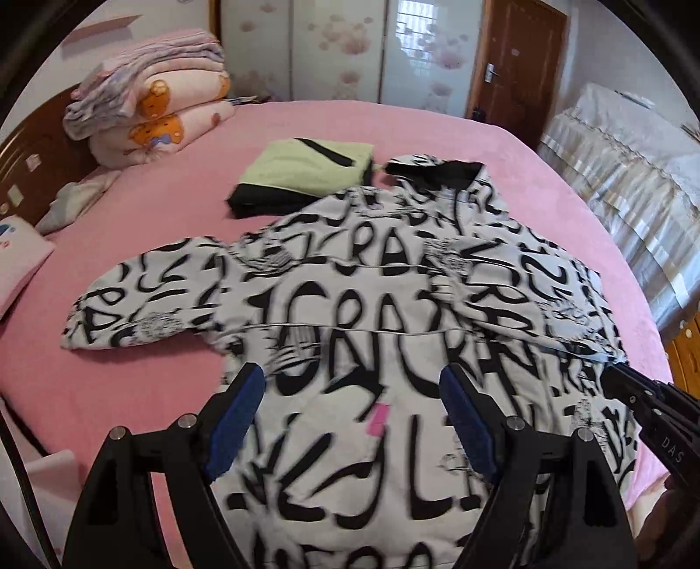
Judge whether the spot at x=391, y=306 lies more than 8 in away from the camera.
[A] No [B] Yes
B
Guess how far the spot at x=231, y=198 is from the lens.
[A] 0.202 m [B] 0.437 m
B
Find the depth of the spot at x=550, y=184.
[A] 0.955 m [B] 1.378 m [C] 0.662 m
C
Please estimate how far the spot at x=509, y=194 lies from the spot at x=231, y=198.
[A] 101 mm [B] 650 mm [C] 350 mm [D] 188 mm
B
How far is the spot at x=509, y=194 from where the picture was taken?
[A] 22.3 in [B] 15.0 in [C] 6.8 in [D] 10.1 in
A
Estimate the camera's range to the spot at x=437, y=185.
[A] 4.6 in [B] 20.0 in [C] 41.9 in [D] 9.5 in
B
